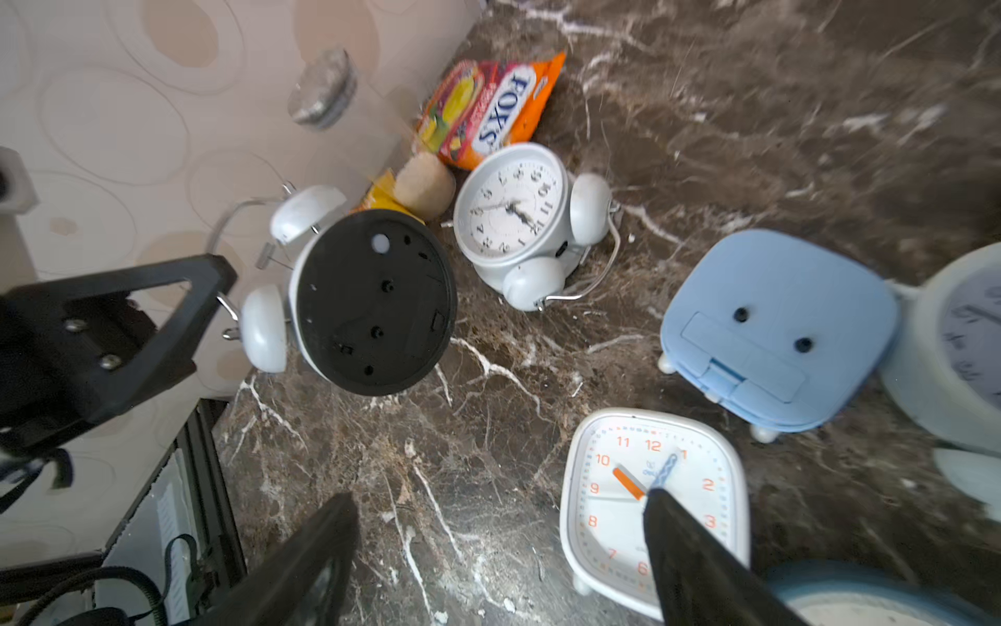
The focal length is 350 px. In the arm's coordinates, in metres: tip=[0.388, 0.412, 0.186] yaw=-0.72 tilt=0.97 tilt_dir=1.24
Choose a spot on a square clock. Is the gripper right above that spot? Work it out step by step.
Square clock: at (611, 504)
Spot straight below the gripper: (609, 491)
Error right in the picture: about 0.000 m
Error up in the picture: about -0.007 m
Picture right, in the arm's axes = (cos(yaw), sin(yaw)) = (cos(-0.72), sin(-0.72)) = (0.752, -0.659)
Picture up, in the arm's axes = (-sin(yaw), cos(yaw)) = (0.659, 0.752)
Move = error right * picture right + error up * picture up = 0.000 * (0.752, -0.659) + (-0.007) * (0.659, 0.752) = (-0.005, -0.005) m
Target = tip + move = (0.388, 0.412) + (-0.005, -0.005) = (0.383, 0.407) m
Distance to move = sqrt((-0.005)^2 + (-0.005)^2) = 0.007 m
Lined up (within 0.02 m)? 0.007 < 0.02, so yes
